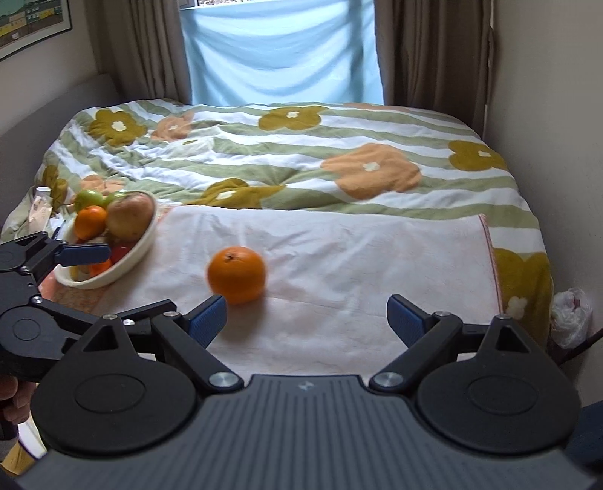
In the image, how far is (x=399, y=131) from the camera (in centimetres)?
93.4

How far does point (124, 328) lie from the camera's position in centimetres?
7.4

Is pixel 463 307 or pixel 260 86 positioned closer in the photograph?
pixel 463 307

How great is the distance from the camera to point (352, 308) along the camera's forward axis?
259 mm

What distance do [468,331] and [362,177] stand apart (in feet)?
2.249

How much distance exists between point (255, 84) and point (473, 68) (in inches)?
46.02

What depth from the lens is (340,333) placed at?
0.242m

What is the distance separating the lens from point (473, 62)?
0.956m

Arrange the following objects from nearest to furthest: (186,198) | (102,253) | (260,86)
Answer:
(102,253) < (186,198) < (260,86)

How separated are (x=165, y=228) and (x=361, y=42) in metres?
1.369

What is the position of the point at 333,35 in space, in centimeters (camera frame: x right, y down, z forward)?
(14.8, -101.1, 119.4)

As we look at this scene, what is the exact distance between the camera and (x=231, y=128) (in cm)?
103.6

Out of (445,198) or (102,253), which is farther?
(445,198)

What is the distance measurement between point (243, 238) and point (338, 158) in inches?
22.26

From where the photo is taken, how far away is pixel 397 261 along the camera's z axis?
295 millimetres

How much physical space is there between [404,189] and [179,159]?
78.4 cm

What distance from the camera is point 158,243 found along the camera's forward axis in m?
0.346

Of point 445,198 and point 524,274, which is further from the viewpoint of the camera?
point 445,198

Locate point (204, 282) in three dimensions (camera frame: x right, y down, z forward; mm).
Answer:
(-111, 57, 294)

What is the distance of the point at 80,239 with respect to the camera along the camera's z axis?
0.309 metres

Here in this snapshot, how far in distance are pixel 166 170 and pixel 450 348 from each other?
1015mm

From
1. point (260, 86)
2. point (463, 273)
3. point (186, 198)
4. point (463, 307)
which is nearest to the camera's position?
point (463, 307)

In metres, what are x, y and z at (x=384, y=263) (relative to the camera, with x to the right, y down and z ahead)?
(0.087, 0.035, 0.294)
